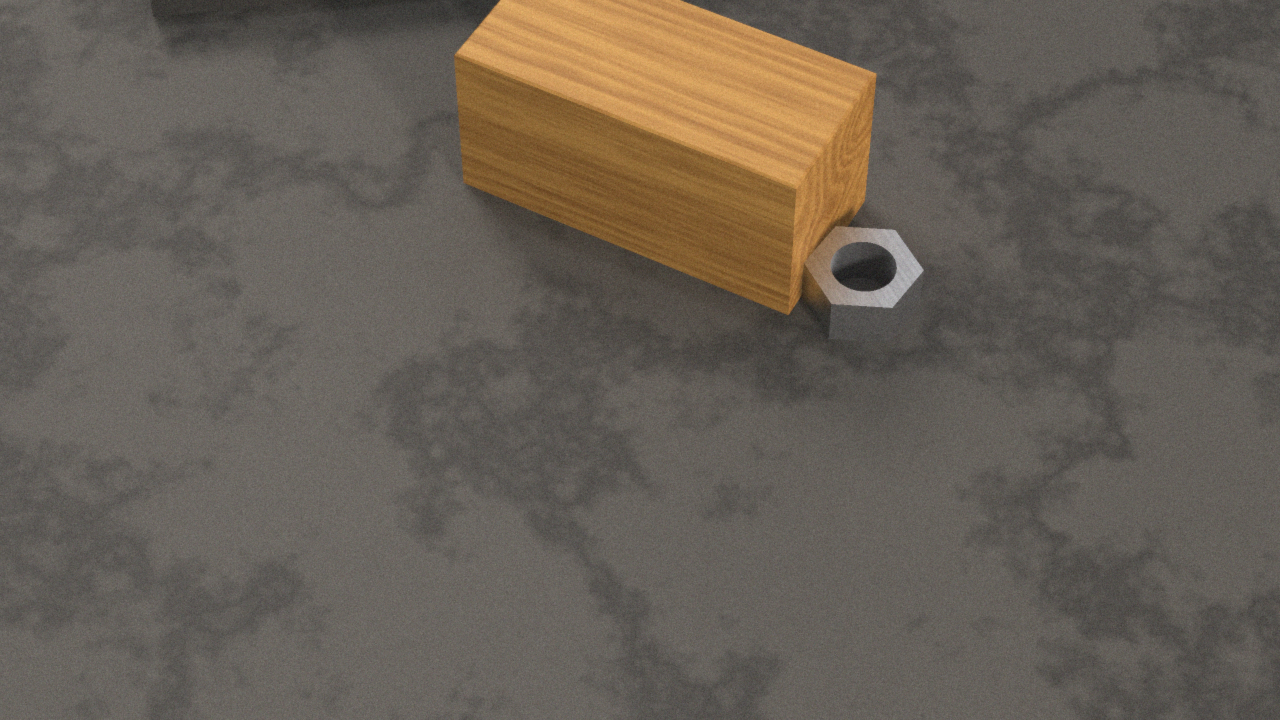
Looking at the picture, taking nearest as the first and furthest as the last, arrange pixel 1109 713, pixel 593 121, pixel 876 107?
pixel 1109 713, pixel 593 121, pixel 876 107

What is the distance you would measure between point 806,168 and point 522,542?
0.365 feet

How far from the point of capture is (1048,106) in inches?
28.49

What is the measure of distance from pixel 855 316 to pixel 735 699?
0.358ft

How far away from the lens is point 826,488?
2.111ft

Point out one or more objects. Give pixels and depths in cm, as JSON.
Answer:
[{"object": "nut", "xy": [868, 262], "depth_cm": 68.1}]

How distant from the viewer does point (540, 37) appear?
0.67m

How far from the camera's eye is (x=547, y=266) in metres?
0.69

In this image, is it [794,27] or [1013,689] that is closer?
[1013,689]

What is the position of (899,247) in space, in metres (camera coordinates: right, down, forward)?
(0.064, -0.028, 0.674)

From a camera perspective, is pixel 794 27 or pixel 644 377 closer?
pixel 644 377

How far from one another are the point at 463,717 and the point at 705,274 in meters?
0.14

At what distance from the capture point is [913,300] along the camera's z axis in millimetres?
673

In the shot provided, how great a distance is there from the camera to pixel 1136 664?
2.009ft

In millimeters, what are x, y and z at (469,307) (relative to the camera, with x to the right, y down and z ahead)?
(-43, -13, 679)

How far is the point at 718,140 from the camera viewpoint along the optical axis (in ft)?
2.13

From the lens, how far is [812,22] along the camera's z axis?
0.74 m

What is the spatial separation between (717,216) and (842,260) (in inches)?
1.44
